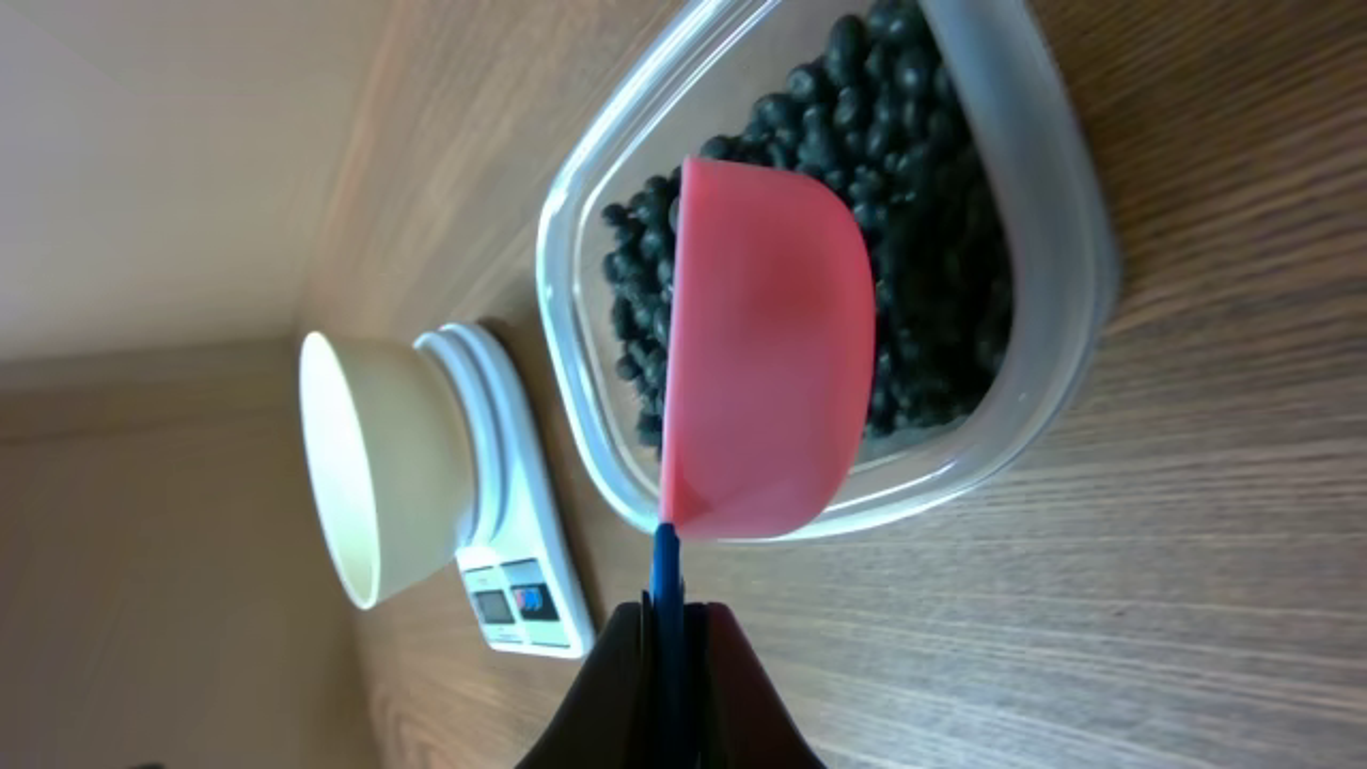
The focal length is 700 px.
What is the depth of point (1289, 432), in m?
0.141
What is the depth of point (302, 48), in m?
0.528
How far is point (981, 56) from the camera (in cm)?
10.7
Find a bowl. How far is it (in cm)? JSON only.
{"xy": [723, 54], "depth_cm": 16.1}
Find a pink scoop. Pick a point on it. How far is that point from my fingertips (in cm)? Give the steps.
Where the fingertips would meet: pixel (674, 637), depth ≈ 9.5 cm
Pink scoop: pixel (772, 323), depth ≈ 10.9 cm
Forward = object depth - fingertip depth = 10.9 - 9.5 = 1.4 cm
Right of the fingertips ≈ 1.5 cm
Down from the fingertips ≈ -4.4 cm
Straight-line distance = √(forward² + right² + down²) = √(1.4² + 1.5² + (-4.4)²) = 4.9 cm
